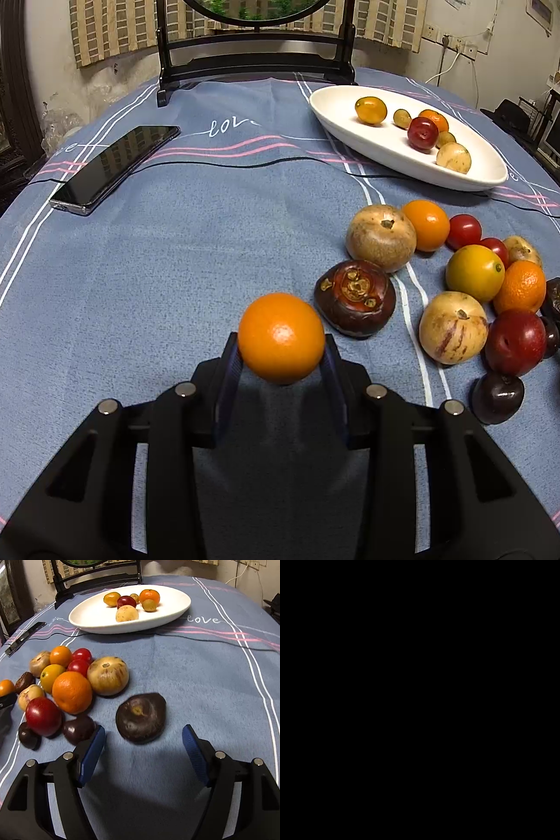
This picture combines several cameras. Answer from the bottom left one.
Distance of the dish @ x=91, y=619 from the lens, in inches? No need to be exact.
around 10 inches
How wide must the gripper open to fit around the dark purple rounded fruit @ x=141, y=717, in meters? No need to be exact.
around 0.04 meters
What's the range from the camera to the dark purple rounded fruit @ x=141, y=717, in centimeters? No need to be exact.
around 11 centimeters
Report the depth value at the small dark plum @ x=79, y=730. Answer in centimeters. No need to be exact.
around 11 centimeters
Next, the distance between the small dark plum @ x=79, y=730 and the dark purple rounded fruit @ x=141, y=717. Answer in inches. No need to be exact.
around 2 inches
